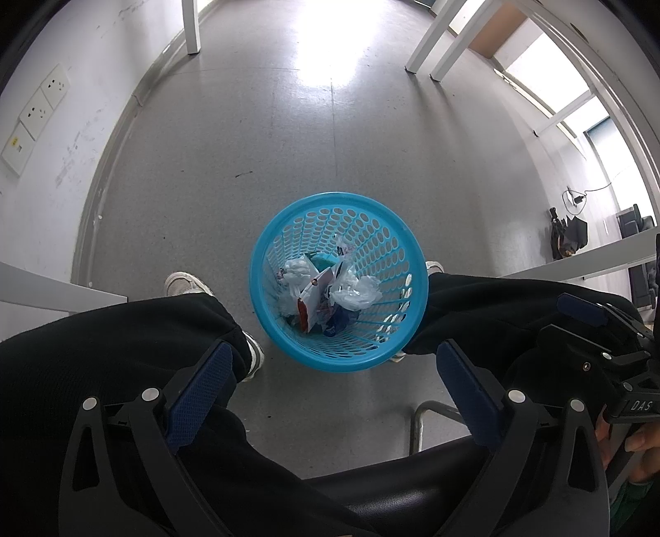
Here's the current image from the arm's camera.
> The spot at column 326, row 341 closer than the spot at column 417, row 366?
yes
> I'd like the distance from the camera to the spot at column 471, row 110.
Estimated at 96.3 centimetres.
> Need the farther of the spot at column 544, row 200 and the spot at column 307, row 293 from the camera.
That would be the spot at column 544, row 200.
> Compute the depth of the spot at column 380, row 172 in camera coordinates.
About 70.7 centimetres from the camera.
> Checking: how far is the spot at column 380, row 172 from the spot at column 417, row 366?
Roughly 56.1 centimetres in a straight line.
